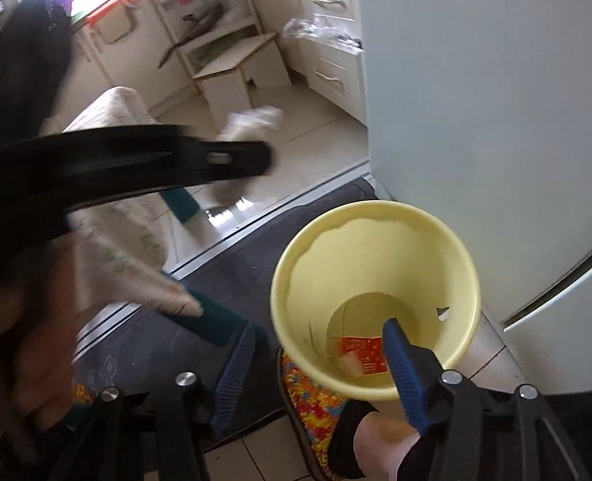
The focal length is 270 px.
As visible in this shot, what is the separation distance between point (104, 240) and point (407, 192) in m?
0.437

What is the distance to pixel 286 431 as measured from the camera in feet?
1.342

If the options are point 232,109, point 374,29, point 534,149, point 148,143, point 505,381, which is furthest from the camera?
point 232,109

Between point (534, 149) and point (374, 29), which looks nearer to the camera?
point (534, 149)

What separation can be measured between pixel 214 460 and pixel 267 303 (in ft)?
1.177

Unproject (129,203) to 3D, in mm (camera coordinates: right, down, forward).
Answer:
(-170, -40, 241)

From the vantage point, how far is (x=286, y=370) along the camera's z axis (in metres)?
0.417

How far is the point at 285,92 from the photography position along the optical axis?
38.95 inches

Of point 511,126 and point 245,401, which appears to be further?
point 245,401

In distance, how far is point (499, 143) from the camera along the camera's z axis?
20.0 cm

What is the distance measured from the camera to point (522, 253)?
233 millimetres

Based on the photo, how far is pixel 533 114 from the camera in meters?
0.143

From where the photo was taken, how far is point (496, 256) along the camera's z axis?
283mm

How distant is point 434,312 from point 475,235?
0.418 feet

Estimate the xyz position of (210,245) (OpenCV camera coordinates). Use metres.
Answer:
(-0.216, 0.011, 0.669)

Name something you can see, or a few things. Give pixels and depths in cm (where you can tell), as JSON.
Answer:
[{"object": "yellow bin", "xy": [319, 254], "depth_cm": 33.5}, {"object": "orange wrapper", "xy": [361, 354]}, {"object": "colourful slipper", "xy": [310, 392], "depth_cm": 36.6}, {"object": "white fridge", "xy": [496, 116], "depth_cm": 18.6}, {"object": "towel", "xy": [254, 123]}]

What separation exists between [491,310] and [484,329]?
0.272 feet

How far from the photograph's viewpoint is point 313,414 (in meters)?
0.341
